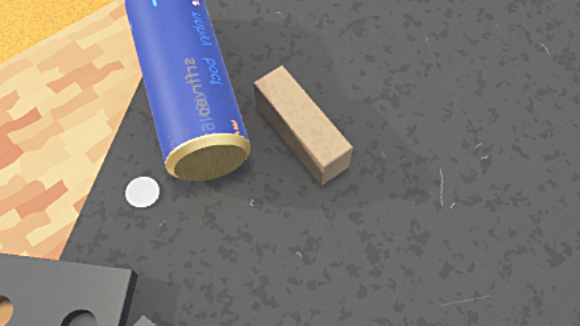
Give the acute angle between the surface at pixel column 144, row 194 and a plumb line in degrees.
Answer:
90
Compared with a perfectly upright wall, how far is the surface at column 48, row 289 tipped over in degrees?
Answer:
90
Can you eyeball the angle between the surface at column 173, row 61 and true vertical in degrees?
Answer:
80
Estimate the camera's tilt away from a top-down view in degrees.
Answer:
25
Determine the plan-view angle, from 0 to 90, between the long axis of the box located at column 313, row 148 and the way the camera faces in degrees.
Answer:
37
